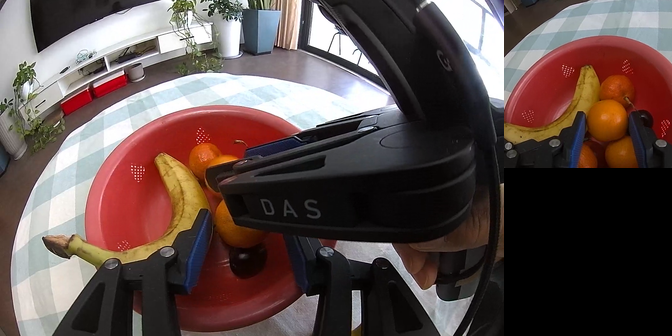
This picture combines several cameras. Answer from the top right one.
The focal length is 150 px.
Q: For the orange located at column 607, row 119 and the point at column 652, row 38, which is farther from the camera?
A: point at column 652, row 38
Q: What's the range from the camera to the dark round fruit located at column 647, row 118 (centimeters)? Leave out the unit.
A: 12.6
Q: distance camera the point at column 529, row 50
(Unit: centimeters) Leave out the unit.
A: 31.6
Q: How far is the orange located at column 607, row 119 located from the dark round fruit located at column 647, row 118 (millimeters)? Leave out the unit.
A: 42
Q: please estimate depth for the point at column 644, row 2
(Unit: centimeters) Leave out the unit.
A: 26.1
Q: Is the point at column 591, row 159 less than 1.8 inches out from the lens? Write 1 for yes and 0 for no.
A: 0
